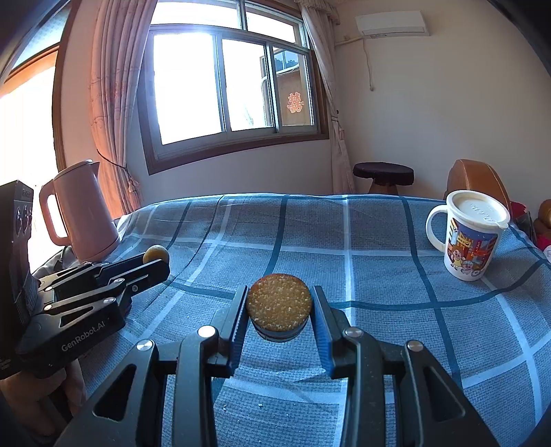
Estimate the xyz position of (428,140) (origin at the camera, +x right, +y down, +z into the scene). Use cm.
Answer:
(154.0, -98.6, 158.0)

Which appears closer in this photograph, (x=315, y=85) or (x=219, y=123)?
(x=219, y=123)

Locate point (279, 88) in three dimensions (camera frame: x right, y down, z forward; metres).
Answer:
(0.018, -1.389, 1.628)

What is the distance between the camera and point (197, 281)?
272mm

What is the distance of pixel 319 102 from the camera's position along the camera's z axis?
6.228 feet

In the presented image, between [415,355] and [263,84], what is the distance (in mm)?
1992

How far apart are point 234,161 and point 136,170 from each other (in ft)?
2.278

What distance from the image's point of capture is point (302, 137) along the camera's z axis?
1841 millimetres

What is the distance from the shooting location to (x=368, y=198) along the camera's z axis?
32.2 centimetres

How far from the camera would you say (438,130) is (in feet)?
4.770

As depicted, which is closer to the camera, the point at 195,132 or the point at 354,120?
the point at 195,132

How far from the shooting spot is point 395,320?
0.177 meters

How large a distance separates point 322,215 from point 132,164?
3.612ft

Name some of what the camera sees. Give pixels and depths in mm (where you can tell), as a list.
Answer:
- pink kettle (84,215)
- small fruit (155,253): 159 mm
- white cartoon mug (472,237)

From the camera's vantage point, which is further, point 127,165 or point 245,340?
point 127,165

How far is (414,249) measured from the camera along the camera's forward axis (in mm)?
269

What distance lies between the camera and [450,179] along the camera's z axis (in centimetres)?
120.9

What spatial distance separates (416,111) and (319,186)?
55.28 inches
